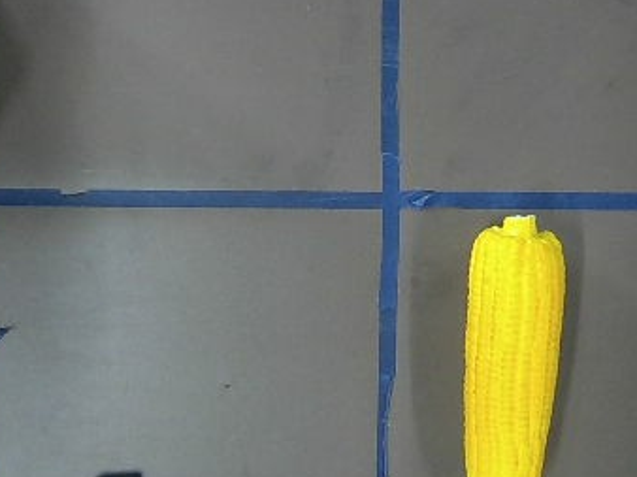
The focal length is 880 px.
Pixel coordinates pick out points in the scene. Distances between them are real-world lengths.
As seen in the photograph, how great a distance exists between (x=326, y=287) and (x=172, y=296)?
8.9 centimetres

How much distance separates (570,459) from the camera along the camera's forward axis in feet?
1.681

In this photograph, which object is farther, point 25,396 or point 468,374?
point 25,396

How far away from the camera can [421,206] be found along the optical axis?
498 millimetres

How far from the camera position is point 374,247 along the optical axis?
0.503 m

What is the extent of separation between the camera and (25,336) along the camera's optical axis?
1.703 feet

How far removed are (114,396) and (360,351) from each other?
0.480 feet

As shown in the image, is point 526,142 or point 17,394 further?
point 17,394

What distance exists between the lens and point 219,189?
0.503 m

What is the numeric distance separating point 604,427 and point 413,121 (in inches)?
8.16

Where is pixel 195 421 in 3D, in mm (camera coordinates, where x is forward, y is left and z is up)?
(521, 72, -106)

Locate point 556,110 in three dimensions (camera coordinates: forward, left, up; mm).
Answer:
(488, -135, 72)

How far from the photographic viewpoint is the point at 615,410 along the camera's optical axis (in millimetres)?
508

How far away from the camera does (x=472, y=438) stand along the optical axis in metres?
0.483

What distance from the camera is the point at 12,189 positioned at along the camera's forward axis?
508 millimetres

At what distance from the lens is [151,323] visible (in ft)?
1.688

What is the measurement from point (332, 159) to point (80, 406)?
0.677 feet

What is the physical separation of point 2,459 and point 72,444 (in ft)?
0.140

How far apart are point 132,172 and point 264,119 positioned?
82 millimetres

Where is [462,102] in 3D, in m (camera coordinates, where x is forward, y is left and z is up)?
(0.490, -0.082, 0.077)
